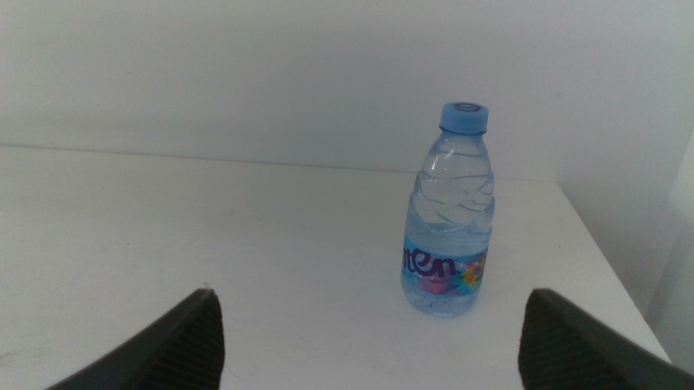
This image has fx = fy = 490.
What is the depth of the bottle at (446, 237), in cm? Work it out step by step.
Actual span ≈ 16.4 cm
Edge pixels: (437, 315), (464, 103)
Span in pixels = √((464 - 437)² + (315 - 103)²) = 214 px
Depth = focal length × actual span / span in pixels = 490 × 16.4 / 214 = 37.6 cm
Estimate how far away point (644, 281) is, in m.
0.658
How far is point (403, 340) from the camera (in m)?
0.365
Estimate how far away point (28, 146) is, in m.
0.700
